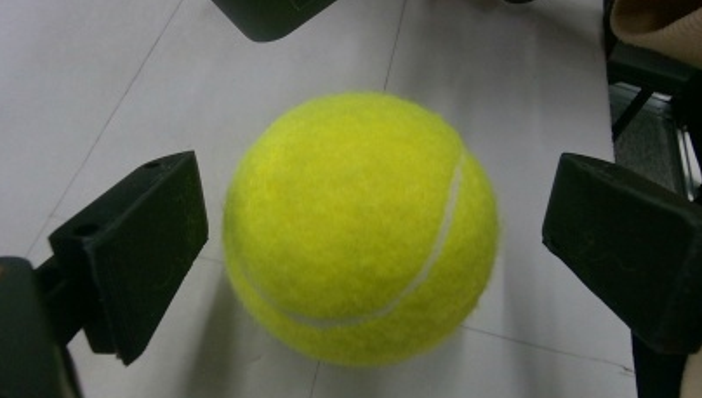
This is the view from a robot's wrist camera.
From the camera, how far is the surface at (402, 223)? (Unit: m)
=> 0.068 metres
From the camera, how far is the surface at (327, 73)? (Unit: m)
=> 0.160 metres
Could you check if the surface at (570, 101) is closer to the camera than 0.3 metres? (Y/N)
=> Y
